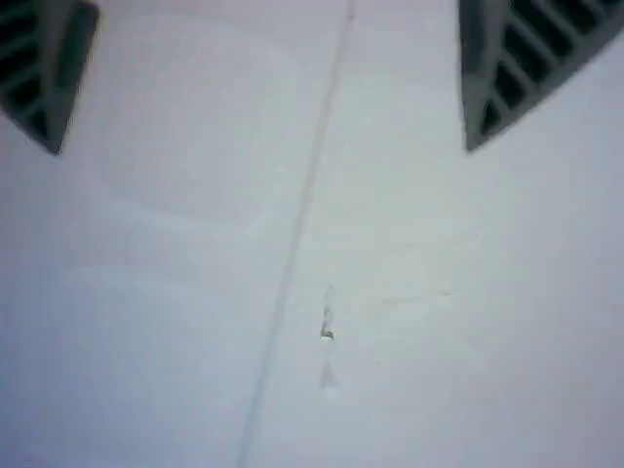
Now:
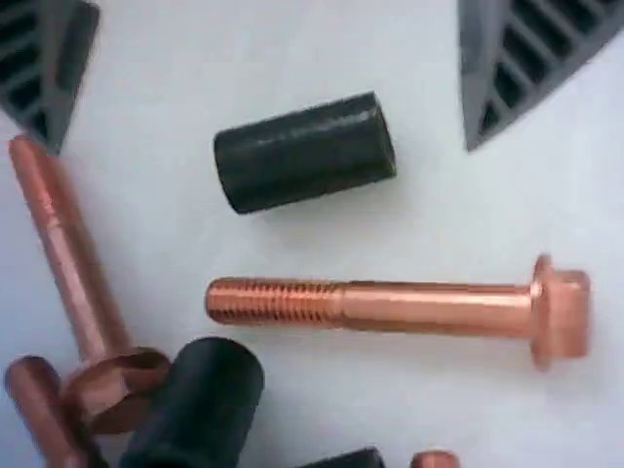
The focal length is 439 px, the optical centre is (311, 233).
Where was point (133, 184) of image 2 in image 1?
[454, 230]
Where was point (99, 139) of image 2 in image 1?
[434, 196]
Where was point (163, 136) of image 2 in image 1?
[480, 196]
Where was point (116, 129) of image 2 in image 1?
[447, 189]
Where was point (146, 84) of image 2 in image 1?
[473, 159]
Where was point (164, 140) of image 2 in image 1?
[481, 199]
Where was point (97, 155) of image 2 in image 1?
[431, 207]
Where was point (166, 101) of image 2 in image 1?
[485, 172]
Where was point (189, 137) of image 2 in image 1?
[500, 197]
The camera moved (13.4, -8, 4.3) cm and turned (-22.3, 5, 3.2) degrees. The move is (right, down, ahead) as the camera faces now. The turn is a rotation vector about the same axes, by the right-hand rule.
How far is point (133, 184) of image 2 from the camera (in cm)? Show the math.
Match in image 1: (454, 230)
Lens distortion: small
Without the rotation = (454, 230) rotated by (22.3, -5, -3.2) degrees = (417, 44)
Shift in x = 417 - 133 = 284 px
Pixels from centre = 417 - 311 = 106 px
Depth = (focal length * move right - pixels from centre * move ahead) / shift = (439 * 13.4 - 106 * 4.3) / 284 = (5882.6 - 455.8) / 284 = 5426.8 / 284 = 19.1 cm
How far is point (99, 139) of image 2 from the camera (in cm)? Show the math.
Match in image 1: (434, 196)
Lens distortion: small
Without the rotation = (434, 196) rotated by (22.3, -5, -3.2) degrees = (398, 4)
Shift in x = 398 - 99 = 299 px
Pixels from centre = 398 - 311 = 87 px
Depth = (focal length * move right - pixels from centre * move ahead) / shift = (439 * 13.4 - 87 * 4.3) / 299 = (5882.6 - 374.1) / 299 = 5508.5 / 299 = 18.4 cm
